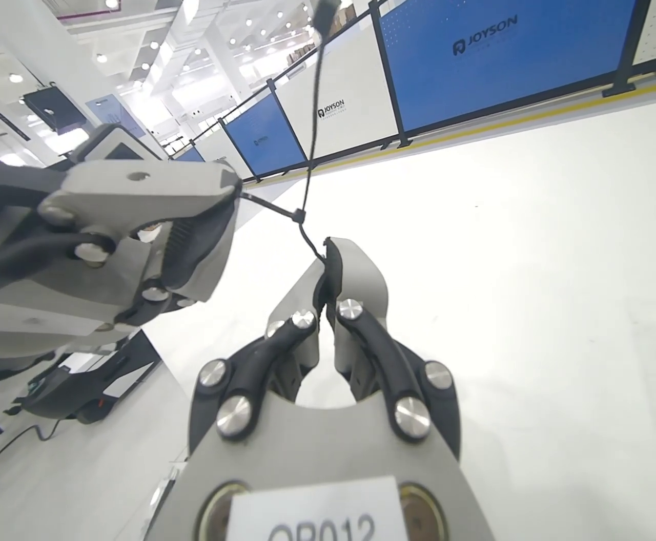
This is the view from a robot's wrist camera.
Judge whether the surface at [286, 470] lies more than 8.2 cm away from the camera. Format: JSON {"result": false}
